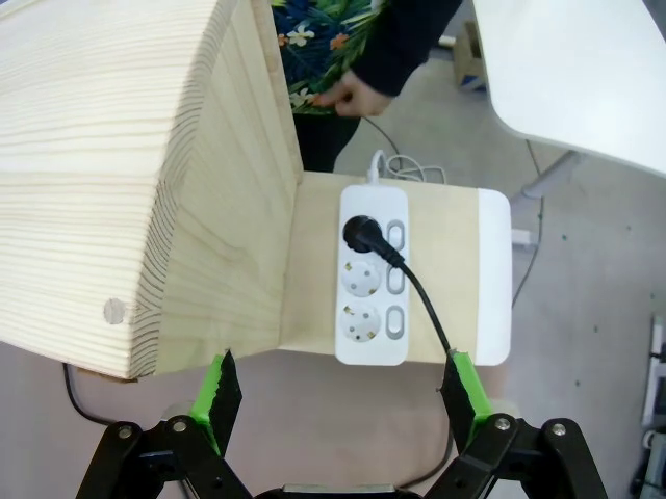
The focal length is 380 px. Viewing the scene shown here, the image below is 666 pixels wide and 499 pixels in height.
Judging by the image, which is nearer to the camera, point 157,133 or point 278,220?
point 157,133

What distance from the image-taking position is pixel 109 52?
119 millimetres

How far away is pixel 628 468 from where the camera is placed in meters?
1.144

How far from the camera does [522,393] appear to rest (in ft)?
4.070

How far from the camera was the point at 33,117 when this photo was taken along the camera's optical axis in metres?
0.114

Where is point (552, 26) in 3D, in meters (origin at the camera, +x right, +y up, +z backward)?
(0.436, 0.464, -0.557)

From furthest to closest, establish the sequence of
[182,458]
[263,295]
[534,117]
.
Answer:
[534,117], [263,295], [182,458]

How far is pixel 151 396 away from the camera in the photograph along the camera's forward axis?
0.415 metres

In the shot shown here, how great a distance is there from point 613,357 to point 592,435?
1.133 ft

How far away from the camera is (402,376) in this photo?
419 millimetres

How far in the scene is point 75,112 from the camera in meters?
0.114

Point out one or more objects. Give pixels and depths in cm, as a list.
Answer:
- plug [364,234]: 35.6 cm

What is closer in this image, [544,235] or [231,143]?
[231,143]

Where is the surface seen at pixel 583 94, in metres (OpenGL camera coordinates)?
(0.447, 0.295, -0.523)

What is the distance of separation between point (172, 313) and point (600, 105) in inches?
28.86

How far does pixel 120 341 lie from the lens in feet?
0.320

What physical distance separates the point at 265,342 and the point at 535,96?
55.4 cm

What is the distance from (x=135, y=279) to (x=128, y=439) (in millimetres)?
47
